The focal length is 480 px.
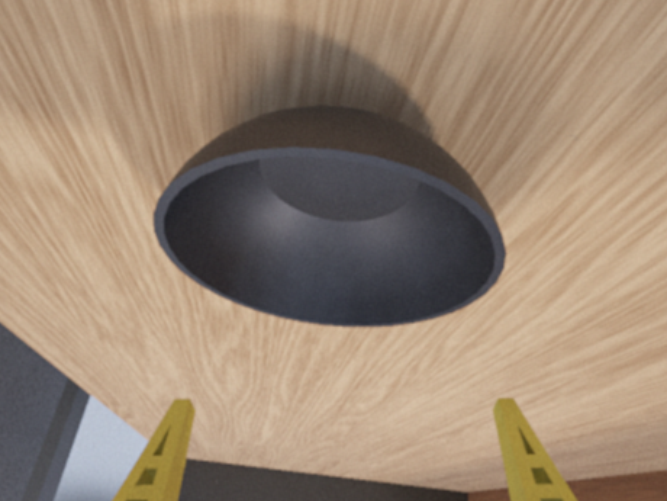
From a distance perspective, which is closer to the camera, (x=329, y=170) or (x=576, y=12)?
(x=576, y=12)

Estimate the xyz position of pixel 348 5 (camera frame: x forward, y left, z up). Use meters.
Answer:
(0.119, -0.004, 0.060)

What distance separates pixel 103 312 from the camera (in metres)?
0.331

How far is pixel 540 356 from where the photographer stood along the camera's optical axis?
31.8 cm

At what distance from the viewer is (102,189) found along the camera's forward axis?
201 millimetres

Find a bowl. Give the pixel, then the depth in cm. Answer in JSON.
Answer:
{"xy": [331, 221], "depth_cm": 19.5}

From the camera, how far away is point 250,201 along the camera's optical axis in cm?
18.0

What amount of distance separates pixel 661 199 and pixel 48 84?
0.688ft

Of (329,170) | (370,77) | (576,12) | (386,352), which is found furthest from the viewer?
(386,352)

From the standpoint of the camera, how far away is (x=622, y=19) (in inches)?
4.48

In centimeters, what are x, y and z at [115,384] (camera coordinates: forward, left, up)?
(52.5, 23.6, -14.5)

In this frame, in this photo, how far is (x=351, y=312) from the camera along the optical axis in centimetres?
19.7

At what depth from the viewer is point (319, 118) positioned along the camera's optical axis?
0.381 ft

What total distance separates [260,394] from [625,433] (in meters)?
0.380

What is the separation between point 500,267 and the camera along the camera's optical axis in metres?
0.143

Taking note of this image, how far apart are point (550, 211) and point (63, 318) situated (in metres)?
0.332

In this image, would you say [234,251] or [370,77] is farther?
[234,251]

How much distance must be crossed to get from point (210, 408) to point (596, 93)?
56.6cm
